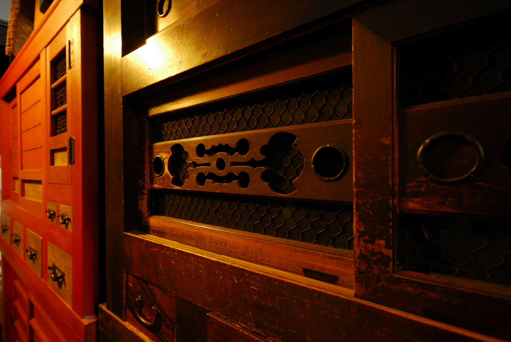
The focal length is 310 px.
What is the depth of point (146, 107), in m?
0.761
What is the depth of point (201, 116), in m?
0.671
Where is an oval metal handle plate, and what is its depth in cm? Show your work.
Position in the image: (455, 135)
Opposite edges: (417, 158), (484, 154)
Span in the image = √((484 - 417)² + (158 - 154)²) = 67 px
Physical span ≈ 7.8 cm
Depth = focal length × physical span / span in the image = 310 × 7.8 / 67 = 36.1 cm
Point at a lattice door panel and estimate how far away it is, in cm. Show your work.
Position in the image: (261, 162)
Opposite edges: (149, 168), (351, 156)
Span in the image = √((351 - 149)² + (168 - 156)²) = 202 px
Physical span ≈ 36.2 cm
Depth = focal length × physical span / span in the image = 310 × 36.2 / 202 = 55.6 cm
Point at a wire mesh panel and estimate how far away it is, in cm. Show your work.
Position in the image: (261, 216)
Opposite edges: (153, 201), (352, 228)
Span in the image = √((352 - 153)² + (228 - 201)²) = 201 px
Physical span ≈ 36.7 cm
Depth = focal length × physical span / span in the image = 310 × 36.7 / 201 = 56.6 cm
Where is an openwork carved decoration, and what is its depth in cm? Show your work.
Position in the image: (261, 162)
Opposite edges: (151, 159), (347, 161)
Span in the image = √((347 - 151)² + (161 - 159)²) = 196 px
Physical span ≈ 34.8 cm
Depth = focal length × physical span / span in the image = 310 × 34.8 / 196 = 55.0 cm
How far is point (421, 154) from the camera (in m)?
0.372
